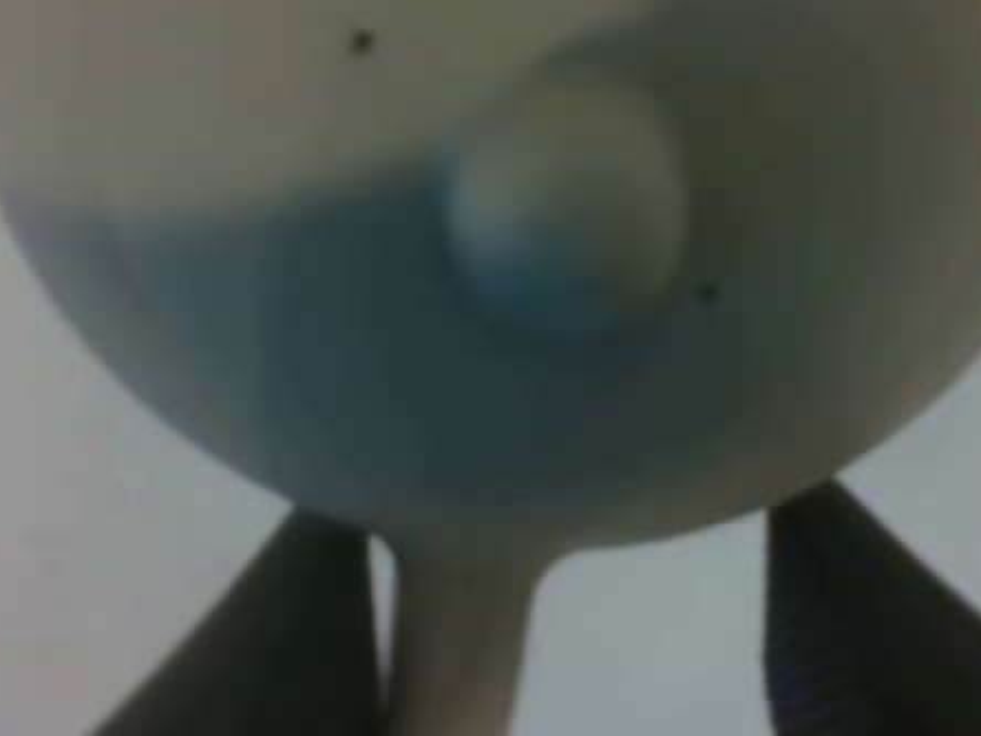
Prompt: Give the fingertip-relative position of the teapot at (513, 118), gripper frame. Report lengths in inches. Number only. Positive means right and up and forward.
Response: (-0.2, 1.9, -0.9)

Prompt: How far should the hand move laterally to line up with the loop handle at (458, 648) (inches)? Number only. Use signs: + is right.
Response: -0.3

